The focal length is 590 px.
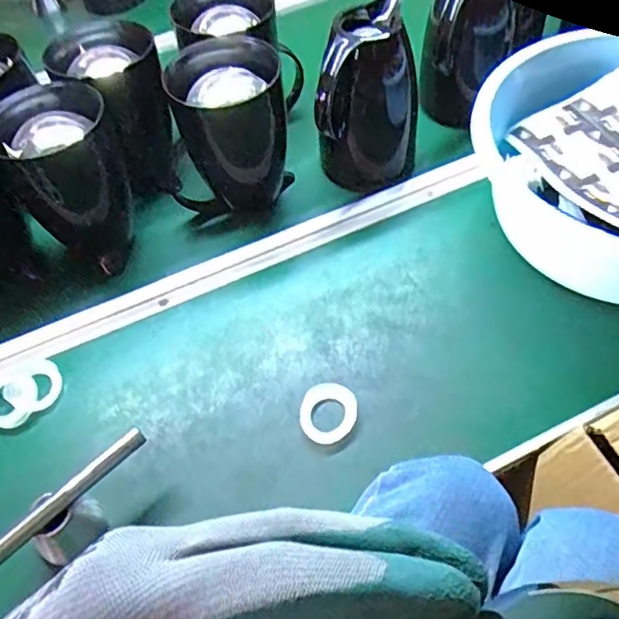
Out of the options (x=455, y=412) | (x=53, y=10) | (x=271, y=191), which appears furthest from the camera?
(x=53, y=10)

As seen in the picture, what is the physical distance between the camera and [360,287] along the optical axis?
2.262ft

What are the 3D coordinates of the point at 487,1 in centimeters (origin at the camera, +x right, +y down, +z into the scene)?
(22.4, -38.8, 74.6)

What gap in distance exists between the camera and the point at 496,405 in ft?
1.969

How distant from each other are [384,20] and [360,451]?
502mm

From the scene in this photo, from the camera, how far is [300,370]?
63.4cm

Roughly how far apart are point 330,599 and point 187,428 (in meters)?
0.497

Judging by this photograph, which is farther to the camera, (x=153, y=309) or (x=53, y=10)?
(x=53, y=10)

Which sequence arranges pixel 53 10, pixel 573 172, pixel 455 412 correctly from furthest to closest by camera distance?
pixel 53 10 → pixel 573 172 → pixel 455 412

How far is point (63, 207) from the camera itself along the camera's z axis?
67.7 cm

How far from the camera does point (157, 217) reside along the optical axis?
2.543 ft

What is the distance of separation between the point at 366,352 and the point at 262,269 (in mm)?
173

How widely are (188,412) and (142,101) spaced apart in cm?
38.9

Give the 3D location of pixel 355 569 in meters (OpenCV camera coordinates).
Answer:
(0.011, 0.062, 0.141)

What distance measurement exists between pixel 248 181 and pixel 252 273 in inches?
4.54

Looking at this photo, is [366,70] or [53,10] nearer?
[366,70]

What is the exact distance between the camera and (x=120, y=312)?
701mm

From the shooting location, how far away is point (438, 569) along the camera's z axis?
0.144 metres

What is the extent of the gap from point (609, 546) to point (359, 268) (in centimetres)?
40.7

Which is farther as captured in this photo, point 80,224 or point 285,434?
point 80,224

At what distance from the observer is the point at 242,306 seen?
2.255ft

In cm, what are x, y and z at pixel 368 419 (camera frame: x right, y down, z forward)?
(5.9, 11.1, 59.7)

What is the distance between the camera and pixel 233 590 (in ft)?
0.454
